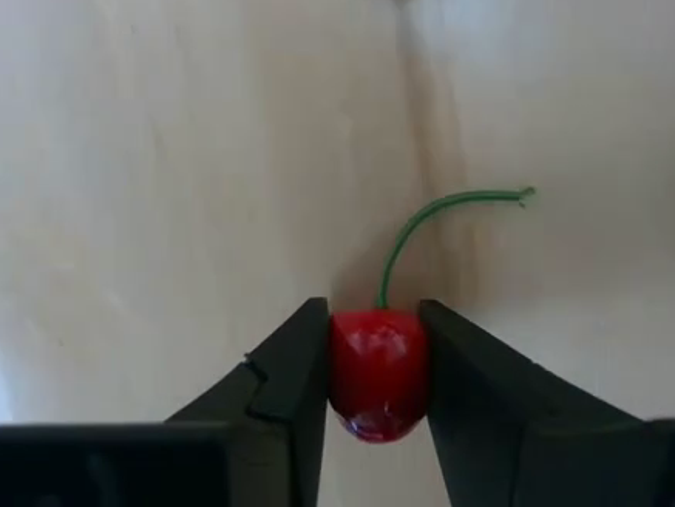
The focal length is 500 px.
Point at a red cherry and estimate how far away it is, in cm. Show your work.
Location: (377, 393)
Edge pixels: (379, 309), (379, 441)
Span in pixels = 441 - 309 = 132 px
Physical span ≈ 2.4 cm
Distance = focal length × physical span / span in pixels = 500 × 2.4 / 132 = 9.1 cm
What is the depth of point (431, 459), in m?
0.125
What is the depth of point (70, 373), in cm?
12.4
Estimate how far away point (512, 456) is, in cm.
6.1
